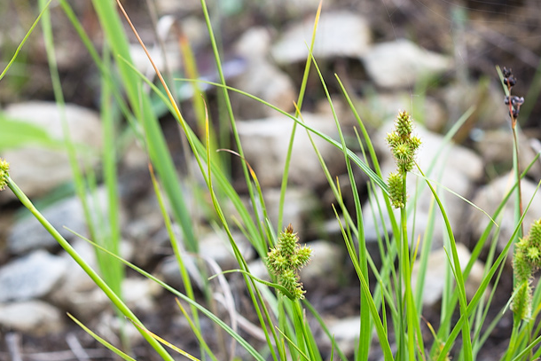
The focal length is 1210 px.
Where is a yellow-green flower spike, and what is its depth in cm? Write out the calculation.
Pixel: (287, 262)
Edges: (286, 225), (290, 299)
Size in the image = √((290 - 286)² + (299 - 225)²) = 74 px
Real size ≈ 1.9 cm
Distance = focal length · real size / size in the image = 1210 · 1.9 / 74 = 31.1 cm
